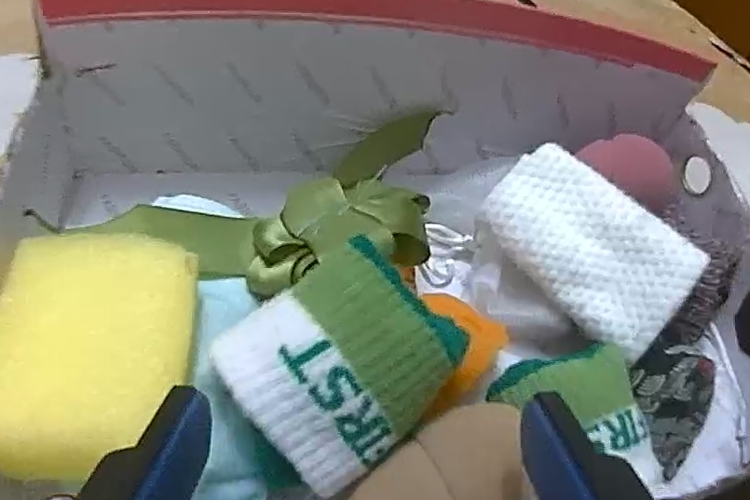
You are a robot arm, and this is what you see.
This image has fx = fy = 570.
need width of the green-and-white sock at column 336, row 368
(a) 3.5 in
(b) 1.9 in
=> b
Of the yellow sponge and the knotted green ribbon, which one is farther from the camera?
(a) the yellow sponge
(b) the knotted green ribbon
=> b
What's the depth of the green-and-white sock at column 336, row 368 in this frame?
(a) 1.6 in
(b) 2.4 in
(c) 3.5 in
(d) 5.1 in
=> d
